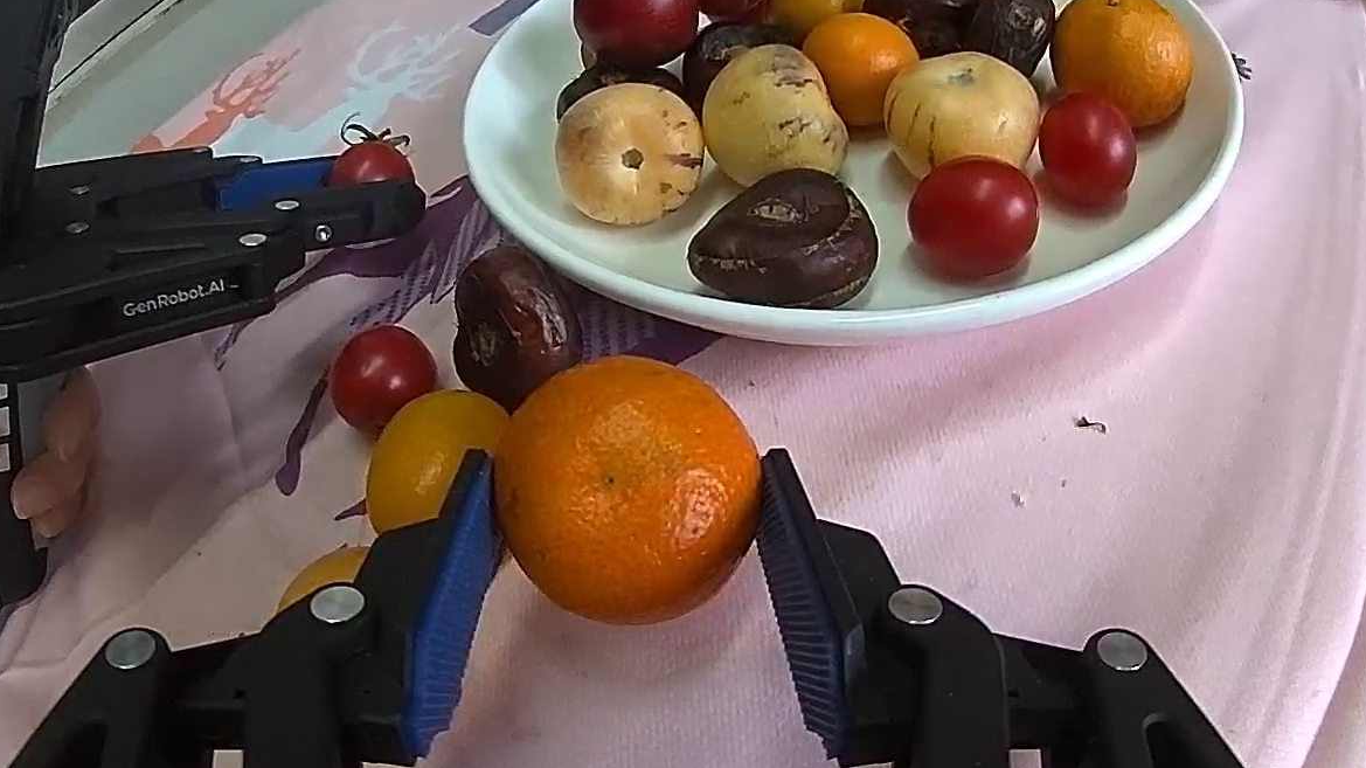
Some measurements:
Prompt: In comparison with the yellow-orange round fruit at [855, 52], is the orange at [628, 474] positioned left or right in the photo?
Options: right | left
Response: left

Prompt: Moving the orange at [628, 474] toward the dark purple fruit at [797, 242]: up or down, as seen in the picture?
Options: down | up
Response: up

Prompt: Going from the yellow-orange round fruit at [855, 52] to the dark purple fruit at [797, 242], what are the camera-frame left/right, up/down and forward/back distances?
Options: left 29 mm / down 59 mm / back 40 mm | left 29 mm / up 59 mm / back 40 mm | right 29 mm / down 59 mm / back 40 mm | right 29 mm / up 59 mm / back 40 mm
Response: left 29 mm / down 59 mm / back 40 mm

Prompt: Quick one: the orange at [628, 474] wider than 100 mm?
Options: No | Yes
Response: No

Prompt: does moving the orange at [628, 474] to the yellow-orange round fruit at [855, 52] mean bringing it closer to the camera or farther from the camera?
Options: closer | farther
Response: farther

